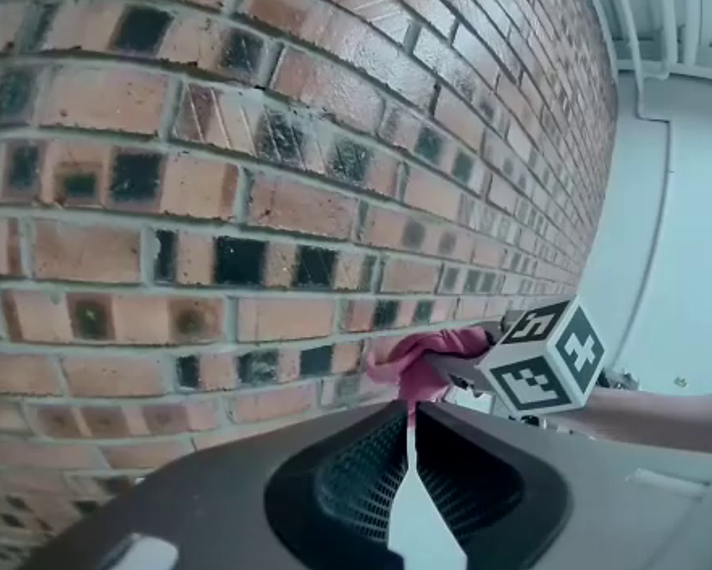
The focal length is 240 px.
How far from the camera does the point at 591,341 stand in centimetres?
13.0

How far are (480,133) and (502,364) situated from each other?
1.150 ft

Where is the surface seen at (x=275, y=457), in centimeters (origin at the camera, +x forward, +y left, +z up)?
(6.7, 2.7, -5.3)

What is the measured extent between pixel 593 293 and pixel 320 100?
1627mm

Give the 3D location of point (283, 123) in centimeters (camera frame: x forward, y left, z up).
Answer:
(20.2, 7.1, 14.5)

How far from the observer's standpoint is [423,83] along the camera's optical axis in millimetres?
244

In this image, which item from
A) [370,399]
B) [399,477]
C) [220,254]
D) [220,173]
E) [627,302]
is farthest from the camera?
[627,302]

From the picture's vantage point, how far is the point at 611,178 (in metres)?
0.893

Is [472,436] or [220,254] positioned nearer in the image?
[472,436]

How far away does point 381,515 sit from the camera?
0.263ft

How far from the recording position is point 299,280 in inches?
10.45

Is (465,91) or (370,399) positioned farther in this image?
(370,399)

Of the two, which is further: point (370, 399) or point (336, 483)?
point (370, 399)

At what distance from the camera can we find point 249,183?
0.209 m

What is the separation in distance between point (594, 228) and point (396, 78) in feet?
4.842

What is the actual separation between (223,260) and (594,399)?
353 millimetres

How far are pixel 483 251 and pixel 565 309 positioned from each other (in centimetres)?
30.8

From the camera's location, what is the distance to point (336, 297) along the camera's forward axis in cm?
29.7

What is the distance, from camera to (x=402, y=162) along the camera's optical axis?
27.4 centimetres

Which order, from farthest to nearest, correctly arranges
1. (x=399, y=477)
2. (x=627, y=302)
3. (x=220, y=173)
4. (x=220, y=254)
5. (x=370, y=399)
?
(x=627, y=302) → (x=370, y=399) → (x=220, y=254) → (x=220, y=173) → (x=399, y=477)

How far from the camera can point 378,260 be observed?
308 millimetres

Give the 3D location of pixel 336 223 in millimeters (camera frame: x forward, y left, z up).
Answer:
(263, 22, 66)

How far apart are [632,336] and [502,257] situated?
1.246 metres
